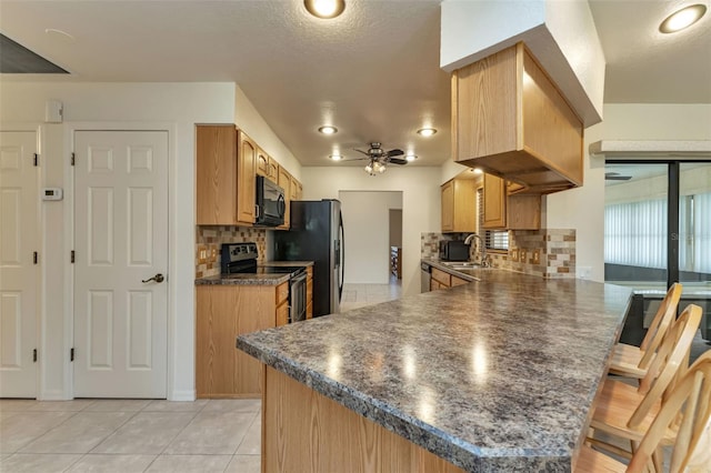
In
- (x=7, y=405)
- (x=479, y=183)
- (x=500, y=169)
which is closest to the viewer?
(x=500, y=169)

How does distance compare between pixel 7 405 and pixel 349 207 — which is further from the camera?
pixel 349 207

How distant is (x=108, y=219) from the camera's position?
2.47 metres

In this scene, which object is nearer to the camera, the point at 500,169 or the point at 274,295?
the point at 500,169

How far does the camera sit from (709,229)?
2.86m

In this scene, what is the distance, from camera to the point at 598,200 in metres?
2.77

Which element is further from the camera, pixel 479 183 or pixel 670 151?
pixel 479 183

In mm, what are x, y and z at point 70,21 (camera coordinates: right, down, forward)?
(-1532, -1156, 1793)

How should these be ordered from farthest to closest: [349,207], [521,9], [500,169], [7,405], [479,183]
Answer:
[349,207]
[479,183]
[7,405]
[500,169]
[521,9]

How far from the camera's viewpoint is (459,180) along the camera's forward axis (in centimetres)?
452

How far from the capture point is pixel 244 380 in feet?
8.17

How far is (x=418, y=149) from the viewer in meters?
4.35

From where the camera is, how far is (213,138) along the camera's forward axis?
8.34ft

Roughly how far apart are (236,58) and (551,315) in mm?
2296

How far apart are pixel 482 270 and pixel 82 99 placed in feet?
12.3

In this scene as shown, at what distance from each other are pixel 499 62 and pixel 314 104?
179 cm

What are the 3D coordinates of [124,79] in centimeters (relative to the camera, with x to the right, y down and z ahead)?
(-169, -115, 244)

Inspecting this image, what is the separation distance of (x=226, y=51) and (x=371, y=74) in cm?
96

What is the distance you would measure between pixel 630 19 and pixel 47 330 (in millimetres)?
4194

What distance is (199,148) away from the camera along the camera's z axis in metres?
2.54

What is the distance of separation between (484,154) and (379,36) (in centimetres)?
97

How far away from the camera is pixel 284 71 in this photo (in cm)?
231

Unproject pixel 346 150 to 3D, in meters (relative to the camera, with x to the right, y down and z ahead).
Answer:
(-0.13, -1.15, 4.45)
